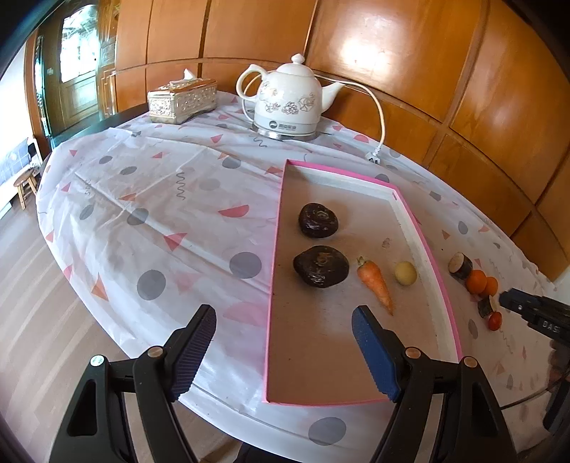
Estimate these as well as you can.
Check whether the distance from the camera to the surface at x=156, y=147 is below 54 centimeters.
yes
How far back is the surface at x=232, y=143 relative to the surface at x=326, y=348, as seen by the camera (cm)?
21.0
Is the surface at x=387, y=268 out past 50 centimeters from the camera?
no
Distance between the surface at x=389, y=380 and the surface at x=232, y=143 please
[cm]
42.3
